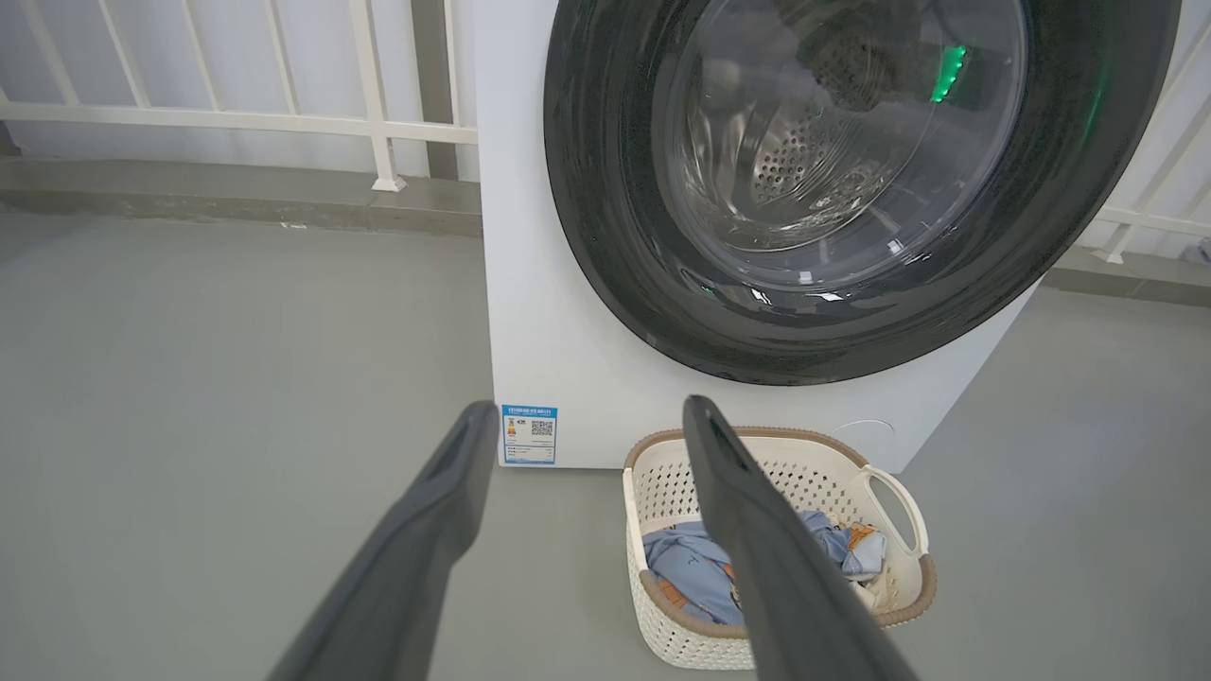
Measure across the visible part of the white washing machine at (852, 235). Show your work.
Real span ≈ 51.7 cm
Endpoints: (484, 235), (1076, 235)
Span in the image = 1076 - 484 = 592 px
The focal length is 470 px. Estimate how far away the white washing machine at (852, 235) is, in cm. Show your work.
Depth = focal length · real span / span in the image = 470 · 51.7 / 592 = 41.0 cm
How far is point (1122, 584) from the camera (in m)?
0.555
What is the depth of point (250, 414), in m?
0.652
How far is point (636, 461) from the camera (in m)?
0.494
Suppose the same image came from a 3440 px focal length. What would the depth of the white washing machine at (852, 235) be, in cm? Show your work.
Depth = focal length · real span / span in the image = 3440 · 51.7 / 592 = 300.4 cm
